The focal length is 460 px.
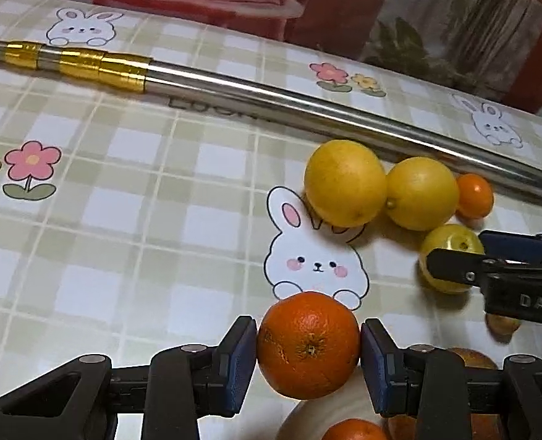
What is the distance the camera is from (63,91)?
0.327 metres

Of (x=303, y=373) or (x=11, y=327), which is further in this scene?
(x=11, y=327)

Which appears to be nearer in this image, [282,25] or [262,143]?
[262,143]

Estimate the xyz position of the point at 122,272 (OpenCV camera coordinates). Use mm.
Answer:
(-84, 30, 249)

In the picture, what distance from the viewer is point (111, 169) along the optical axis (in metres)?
0.292

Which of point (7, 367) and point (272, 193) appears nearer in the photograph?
point (7, 367)

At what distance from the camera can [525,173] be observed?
37.3 cm

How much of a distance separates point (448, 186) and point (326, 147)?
0.090m

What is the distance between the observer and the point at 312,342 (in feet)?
0.429

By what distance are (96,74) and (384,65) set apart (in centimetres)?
49.0

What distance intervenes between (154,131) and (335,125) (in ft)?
0.460

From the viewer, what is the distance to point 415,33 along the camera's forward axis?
0.635 meters

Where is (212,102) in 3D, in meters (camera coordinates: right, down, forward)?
(-0.046, -0.091, 0.347)

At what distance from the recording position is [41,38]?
36.3cm

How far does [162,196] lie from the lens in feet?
0.949

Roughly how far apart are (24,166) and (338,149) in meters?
0.209

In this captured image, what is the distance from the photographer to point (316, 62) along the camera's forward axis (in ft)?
1.470

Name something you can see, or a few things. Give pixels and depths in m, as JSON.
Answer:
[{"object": "checked tablecloth", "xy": [68, 233], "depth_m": 0.254}]
